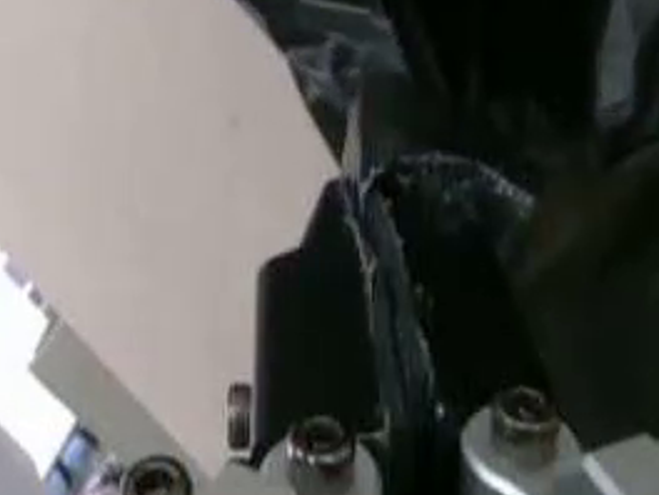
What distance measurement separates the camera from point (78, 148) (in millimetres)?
580

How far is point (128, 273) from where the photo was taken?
634 mm

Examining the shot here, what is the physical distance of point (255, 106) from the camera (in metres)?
0.50

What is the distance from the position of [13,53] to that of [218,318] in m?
0.21

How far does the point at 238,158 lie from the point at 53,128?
6.00 inches

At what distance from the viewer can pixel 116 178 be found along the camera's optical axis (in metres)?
0.58

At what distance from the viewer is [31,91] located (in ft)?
1.86

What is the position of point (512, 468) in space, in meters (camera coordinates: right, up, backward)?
(0.020, -0.018, -0.093)

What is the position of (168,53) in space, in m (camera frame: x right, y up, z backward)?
(-0.101, 0.091, -0.502)

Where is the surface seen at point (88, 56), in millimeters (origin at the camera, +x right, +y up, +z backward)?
(-160, 95, -529)

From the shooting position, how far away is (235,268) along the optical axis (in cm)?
58.1

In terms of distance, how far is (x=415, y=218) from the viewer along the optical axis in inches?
5.12

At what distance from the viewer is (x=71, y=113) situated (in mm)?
564

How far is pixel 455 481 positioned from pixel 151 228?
0.52 m

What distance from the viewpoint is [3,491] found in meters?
1.26
